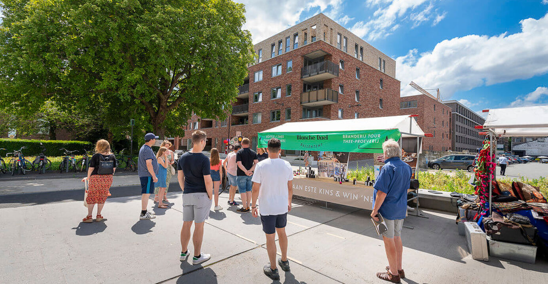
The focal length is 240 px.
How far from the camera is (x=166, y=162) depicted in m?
6.76

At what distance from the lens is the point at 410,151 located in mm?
8055

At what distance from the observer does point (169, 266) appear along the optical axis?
3.45 m

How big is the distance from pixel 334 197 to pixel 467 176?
8.51 m

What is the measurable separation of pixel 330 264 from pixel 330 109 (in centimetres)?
2435

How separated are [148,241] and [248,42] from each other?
1663 cm

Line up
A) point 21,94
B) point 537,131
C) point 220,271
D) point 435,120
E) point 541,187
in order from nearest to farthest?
point 220,271
point 537,131
point 541,187
point 21,94
point 435,120

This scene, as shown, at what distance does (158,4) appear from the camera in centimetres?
1327

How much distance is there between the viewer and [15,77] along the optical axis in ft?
39.2

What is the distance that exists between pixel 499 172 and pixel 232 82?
25.8 meters

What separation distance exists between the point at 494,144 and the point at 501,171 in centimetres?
1833

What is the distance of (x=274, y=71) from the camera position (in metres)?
31.3

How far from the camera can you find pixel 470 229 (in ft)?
13.9

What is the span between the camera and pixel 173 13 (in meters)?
13.5

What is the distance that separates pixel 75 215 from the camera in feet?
18.7

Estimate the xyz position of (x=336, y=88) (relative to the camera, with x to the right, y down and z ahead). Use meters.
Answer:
(7.05, -6.06, 27.14)

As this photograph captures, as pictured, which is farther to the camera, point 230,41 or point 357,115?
point 357,115

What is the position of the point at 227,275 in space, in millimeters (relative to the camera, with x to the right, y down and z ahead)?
(-630, 1819, 3252)

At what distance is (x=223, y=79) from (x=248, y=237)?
13.1 m

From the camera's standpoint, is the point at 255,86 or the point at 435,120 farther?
the point at 435,120

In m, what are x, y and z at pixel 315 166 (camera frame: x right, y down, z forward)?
(4.40, 2.56, 25.33)

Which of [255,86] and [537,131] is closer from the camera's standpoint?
[537,131]

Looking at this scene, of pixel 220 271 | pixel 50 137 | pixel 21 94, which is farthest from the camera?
pixel 50 137
